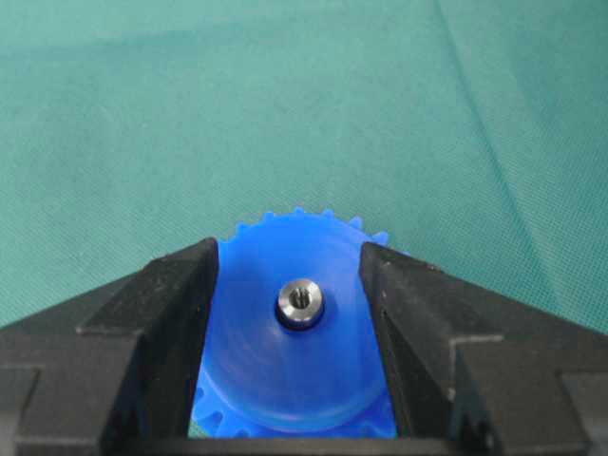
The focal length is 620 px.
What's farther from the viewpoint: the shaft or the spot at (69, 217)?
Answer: The spot at (69, 217) is the more distant one.
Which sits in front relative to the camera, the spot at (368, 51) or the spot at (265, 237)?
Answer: The spot at (265, 237) is nearer the lens.
